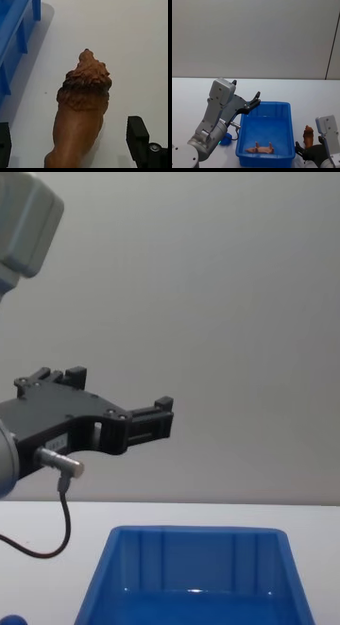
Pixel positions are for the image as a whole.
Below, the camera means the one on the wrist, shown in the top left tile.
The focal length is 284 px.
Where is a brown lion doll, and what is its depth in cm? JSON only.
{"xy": [80, 120], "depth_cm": 17.2}
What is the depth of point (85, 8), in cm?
32.0
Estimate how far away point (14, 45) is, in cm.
23.5
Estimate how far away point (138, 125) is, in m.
0.167
